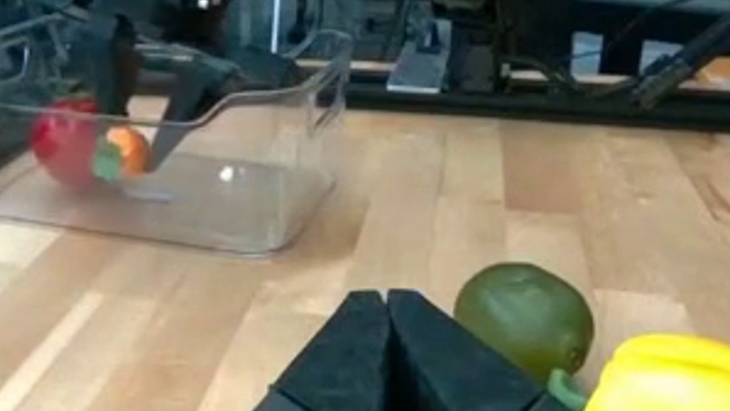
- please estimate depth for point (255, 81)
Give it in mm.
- Its depth is about 483 mm.
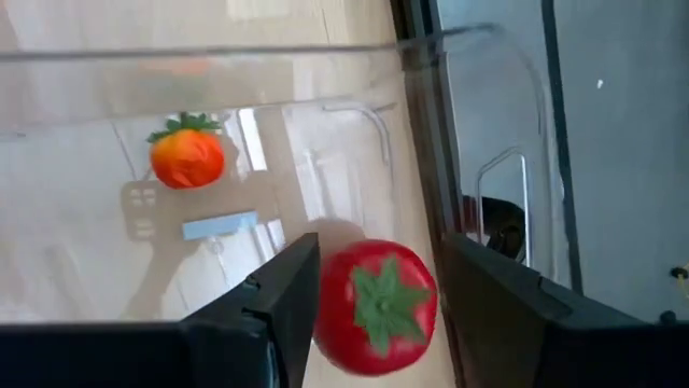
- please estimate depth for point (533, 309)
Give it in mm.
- Its depth is about 60 mm.
